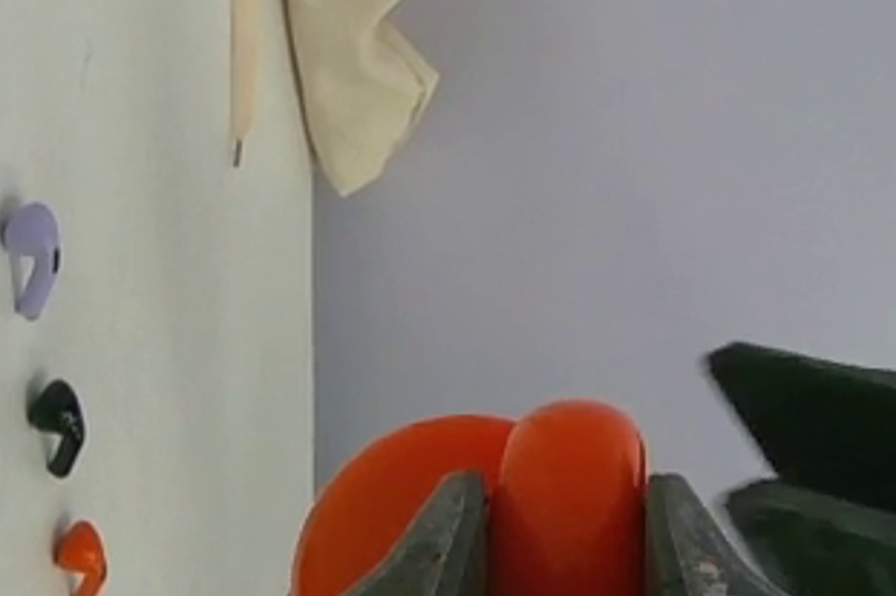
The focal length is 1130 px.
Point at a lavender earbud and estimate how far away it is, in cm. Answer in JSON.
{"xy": [30, 231], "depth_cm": 30.3}
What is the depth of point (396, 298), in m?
0.805
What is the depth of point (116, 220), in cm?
38.6
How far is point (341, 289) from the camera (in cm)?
80.2
